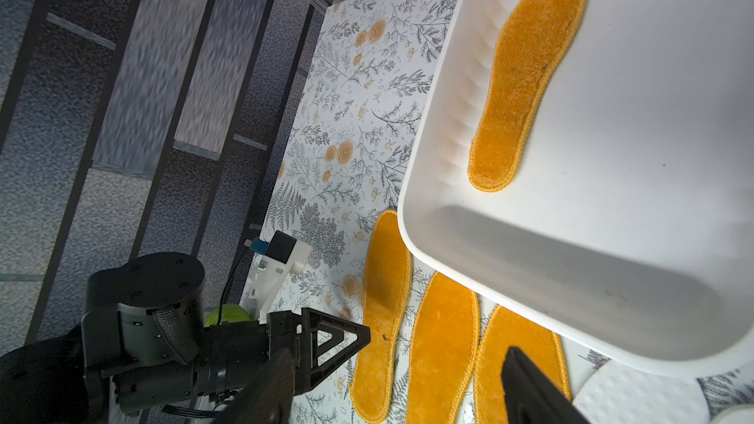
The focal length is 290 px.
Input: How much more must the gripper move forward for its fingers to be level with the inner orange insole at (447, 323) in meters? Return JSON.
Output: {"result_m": 0.154}
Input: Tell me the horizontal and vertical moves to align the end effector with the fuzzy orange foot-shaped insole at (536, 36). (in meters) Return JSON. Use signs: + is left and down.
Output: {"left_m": -0.143, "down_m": -0.095}
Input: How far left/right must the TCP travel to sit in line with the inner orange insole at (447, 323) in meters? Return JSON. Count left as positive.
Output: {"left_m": -0.053}
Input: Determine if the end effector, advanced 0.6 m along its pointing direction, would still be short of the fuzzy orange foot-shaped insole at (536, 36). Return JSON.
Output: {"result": false}
